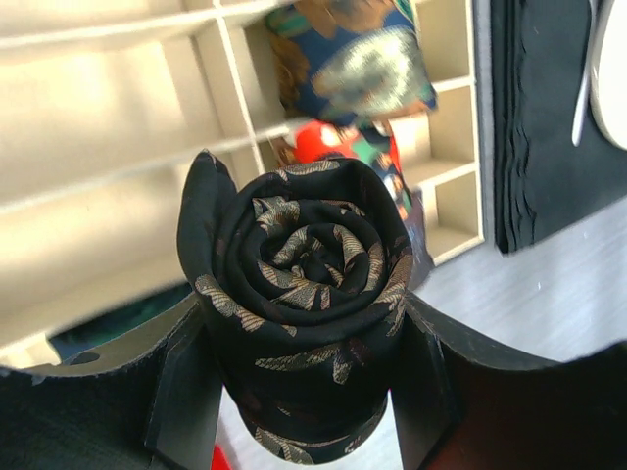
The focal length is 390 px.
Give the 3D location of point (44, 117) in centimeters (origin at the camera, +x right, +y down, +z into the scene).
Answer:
(-13.2, -5.9, 18.6)

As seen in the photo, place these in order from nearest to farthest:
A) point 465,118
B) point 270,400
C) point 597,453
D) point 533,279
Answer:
point 597,453, point 270,400, point 465,118, point 533,279

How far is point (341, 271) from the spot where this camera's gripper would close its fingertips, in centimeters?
4.6

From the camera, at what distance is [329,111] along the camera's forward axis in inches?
7.59

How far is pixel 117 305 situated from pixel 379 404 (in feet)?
0.461

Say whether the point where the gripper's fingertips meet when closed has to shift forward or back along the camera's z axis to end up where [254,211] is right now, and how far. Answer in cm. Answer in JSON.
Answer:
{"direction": "back", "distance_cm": 4.2}

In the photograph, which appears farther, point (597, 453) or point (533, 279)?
point (533, 279)

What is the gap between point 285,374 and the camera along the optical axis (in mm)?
84

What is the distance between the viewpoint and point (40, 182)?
7.51 inches

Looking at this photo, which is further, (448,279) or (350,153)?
(448,279)

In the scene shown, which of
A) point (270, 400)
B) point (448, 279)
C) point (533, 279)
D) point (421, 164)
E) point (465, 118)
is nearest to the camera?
point (270, 400)

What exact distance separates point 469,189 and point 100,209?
249mm

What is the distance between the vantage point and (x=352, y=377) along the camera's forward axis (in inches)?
3.50

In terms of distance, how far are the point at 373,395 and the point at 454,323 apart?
28mm

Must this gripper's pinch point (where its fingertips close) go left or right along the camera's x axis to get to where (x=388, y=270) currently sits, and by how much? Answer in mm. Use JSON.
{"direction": "right", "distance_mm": 22}

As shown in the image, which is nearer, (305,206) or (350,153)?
(305,206)

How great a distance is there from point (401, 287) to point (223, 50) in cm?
15.9

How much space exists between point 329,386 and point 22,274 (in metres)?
0.189

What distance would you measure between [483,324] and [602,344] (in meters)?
0.315

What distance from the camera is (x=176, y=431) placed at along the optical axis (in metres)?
0.080

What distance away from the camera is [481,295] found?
1.301ft

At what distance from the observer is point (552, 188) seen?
39.8 centimetres

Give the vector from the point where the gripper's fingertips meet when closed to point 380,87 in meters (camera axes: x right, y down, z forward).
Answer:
(0.036, -0.092, 0.041)

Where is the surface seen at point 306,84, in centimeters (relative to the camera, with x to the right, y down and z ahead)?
(-0.4, -7.7, 19.4)

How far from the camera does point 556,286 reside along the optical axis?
469 mm

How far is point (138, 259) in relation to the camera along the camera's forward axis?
221 mm

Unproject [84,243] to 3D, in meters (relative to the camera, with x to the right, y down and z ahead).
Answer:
(-0.124, 0.003, 0.206)
